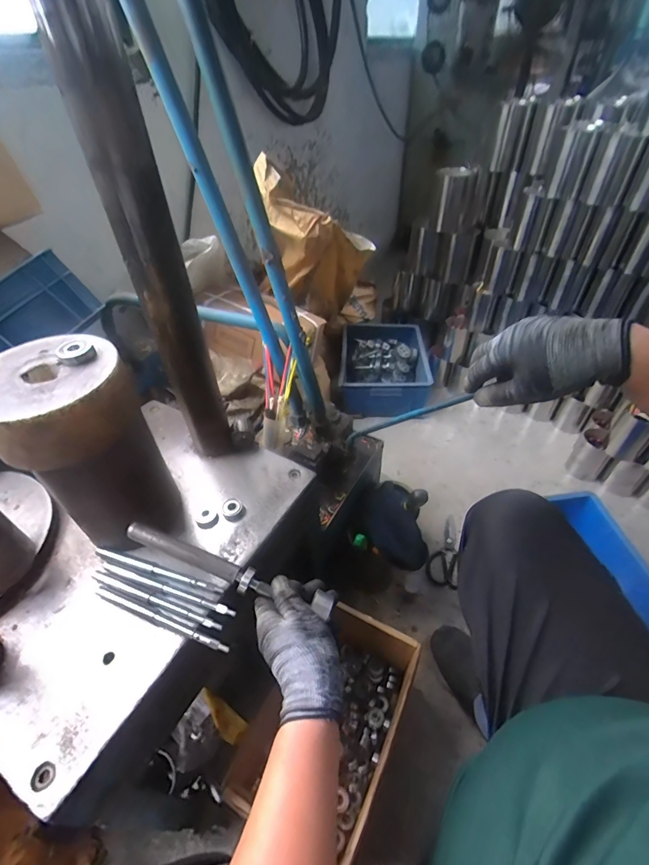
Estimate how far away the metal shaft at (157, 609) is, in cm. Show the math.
Endpoints: (97, 572), (226, 626)
Physical size ≈ 16.5 cm
Apparent size = √((226 - 97)² + (626 - 572)²) = 140 px
Focal length ≈ 390 px
Distance from the camera = focal length · physical size / apparent size = 390 · 16.5 / 140 = 46.0 cm
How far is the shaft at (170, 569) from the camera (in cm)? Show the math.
Endpoints: (95, 552), (228, 584)
Physical size ≈ 17.6 cm
Apparent size = √((228 - 95)² + (584 - 552)²) = 137 px
Distance from the camera = focal length · physical size / apparent size = 390 · 17.6 / 137 = 50.1 cm
